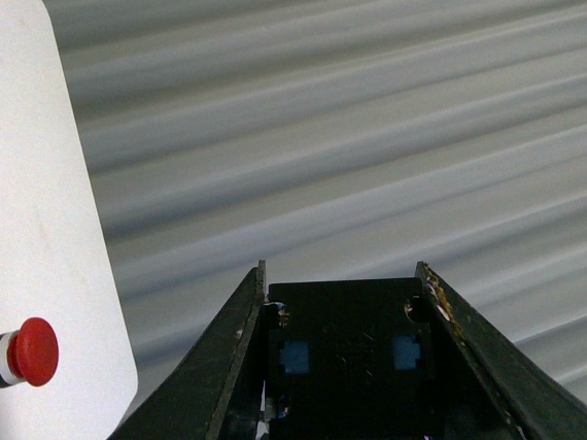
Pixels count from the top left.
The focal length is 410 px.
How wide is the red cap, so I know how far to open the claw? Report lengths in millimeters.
28 mm
